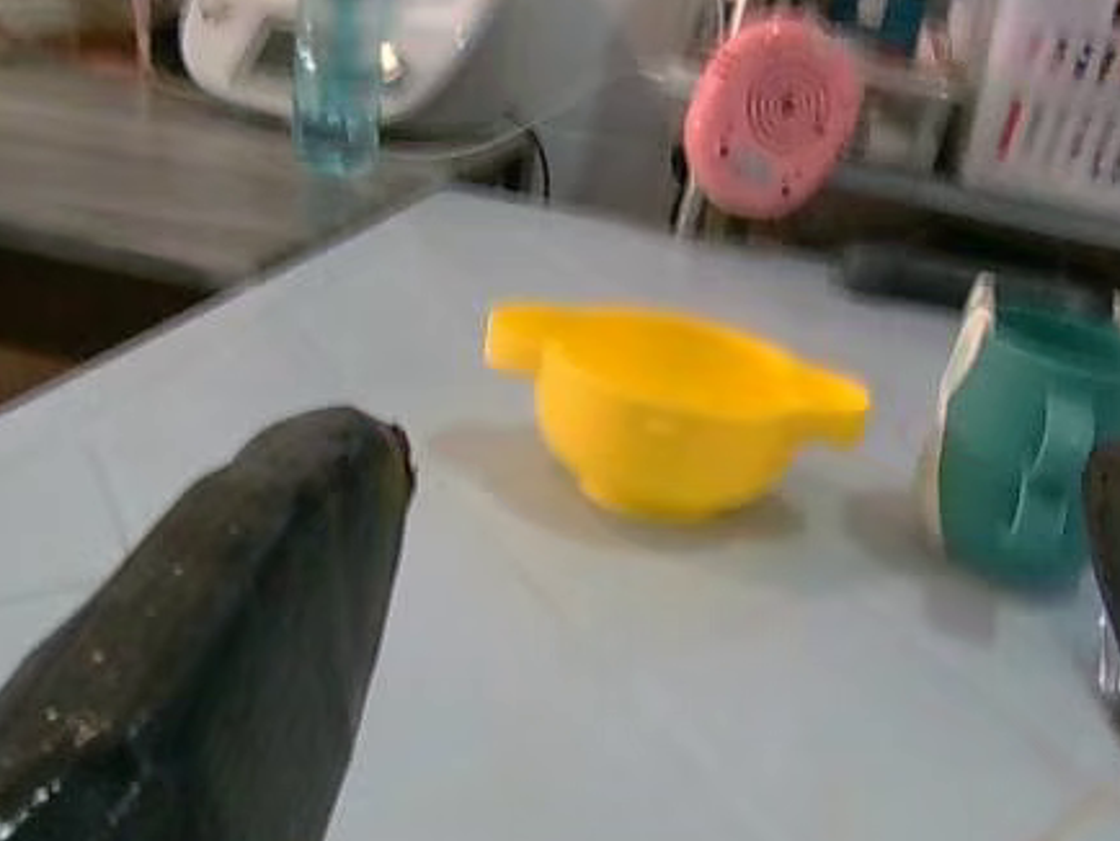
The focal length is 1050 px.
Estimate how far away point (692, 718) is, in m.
0.281
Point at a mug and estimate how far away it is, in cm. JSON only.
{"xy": [1049, 432], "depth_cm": 34.0}
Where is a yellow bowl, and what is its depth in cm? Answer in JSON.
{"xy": [672, 406], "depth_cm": 34.1}
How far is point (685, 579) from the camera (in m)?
0.351
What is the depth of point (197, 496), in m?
0.075
